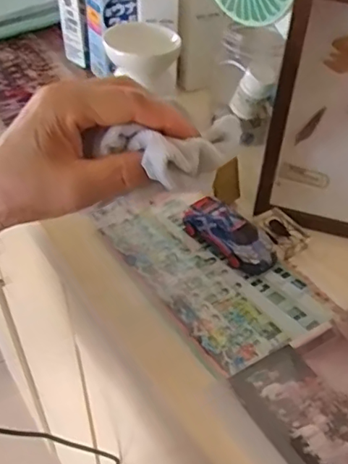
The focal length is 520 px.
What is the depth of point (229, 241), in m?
0.408
